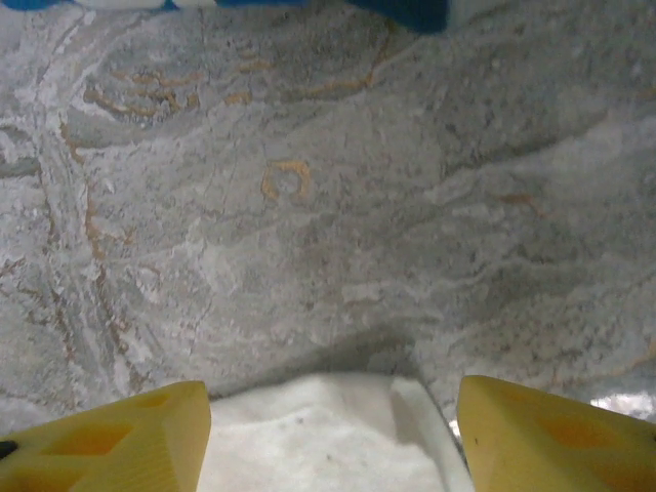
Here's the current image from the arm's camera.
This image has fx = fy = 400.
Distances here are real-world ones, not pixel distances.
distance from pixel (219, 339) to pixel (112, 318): 4.5cm
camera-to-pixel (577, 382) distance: 9.6cm
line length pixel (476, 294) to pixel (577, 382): 3.2cm
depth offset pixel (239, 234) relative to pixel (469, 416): 2.9cm
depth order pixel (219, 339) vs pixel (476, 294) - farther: Pixel (219, 339)
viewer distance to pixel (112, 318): 14.3cm
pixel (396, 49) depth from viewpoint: 8.9cm
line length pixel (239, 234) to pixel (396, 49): 6.3cm
